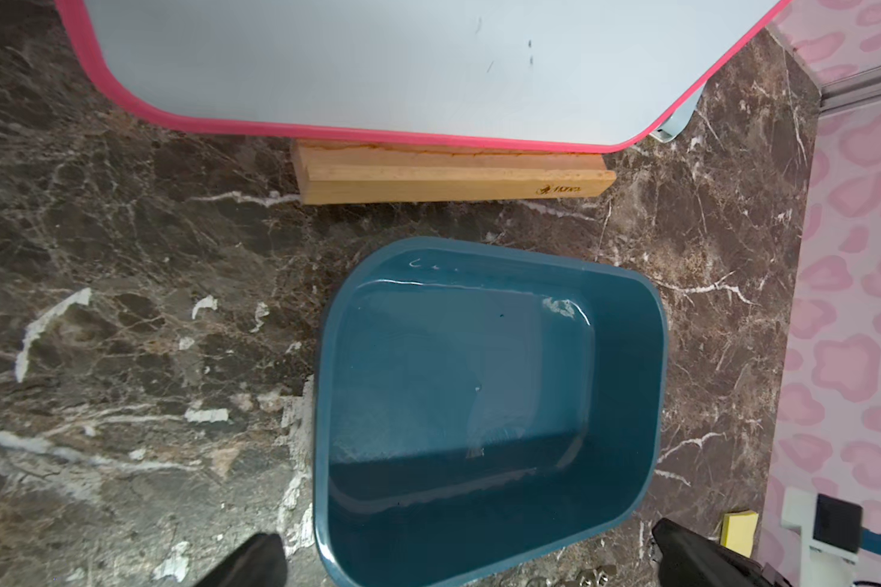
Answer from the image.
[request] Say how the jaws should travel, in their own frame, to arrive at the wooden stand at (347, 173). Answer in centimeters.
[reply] In the end effector's own frame, reaching the wooden stand takes a move of 5.3 centimeters to the left, 6.5 centimeters up and 11.7 centimeters forward.
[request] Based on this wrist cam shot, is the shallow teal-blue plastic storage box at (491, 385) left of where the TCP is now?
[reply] No
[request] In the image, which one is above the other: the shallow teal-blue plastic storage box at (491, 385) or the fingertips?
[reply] In the image, the shallow teal-blue plastic storage box at (491, 385) is above the fingertips.
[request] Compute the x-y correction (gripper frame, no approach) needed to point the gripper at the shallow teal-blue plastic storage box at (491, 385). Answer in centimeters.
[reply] The sideways and vertical offset from the gripper's axis to the shallow teal-blue plastic storage box at (491, 385) is 1.4 centimeters to the right and 7.9 centimeters down.
